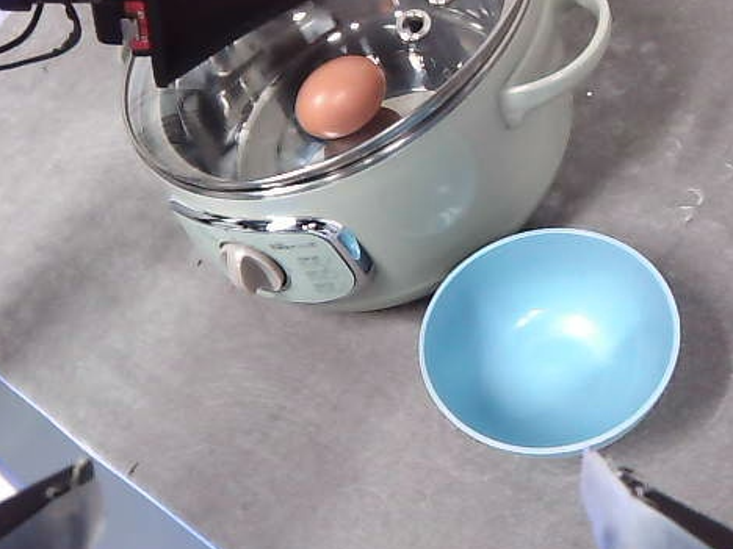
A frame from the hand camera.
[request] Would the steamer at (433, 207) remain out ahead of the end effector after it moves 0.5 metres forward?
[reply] nope
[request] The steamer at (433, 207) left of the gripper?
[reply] nope
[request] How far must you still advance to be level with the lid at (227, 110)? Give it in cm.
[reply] 36.9 centimetres
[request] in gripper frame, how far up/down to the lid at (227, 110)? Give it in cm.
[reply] 4.8 centimetres up
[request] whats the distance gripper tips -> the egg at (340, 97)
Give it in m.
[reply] 0.332 metres
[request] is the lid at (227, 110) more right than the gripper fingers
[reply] nope
